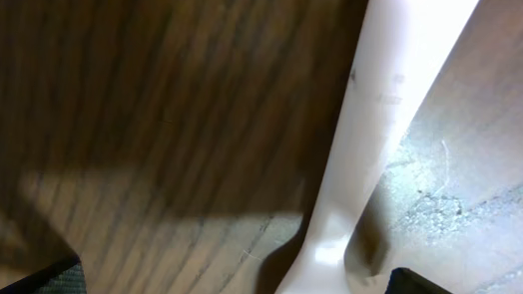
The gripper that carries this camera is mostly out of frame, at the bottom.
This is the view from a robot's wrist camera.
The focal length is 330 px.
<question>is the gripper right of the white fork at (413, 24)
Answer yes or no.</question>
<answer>no</answer>
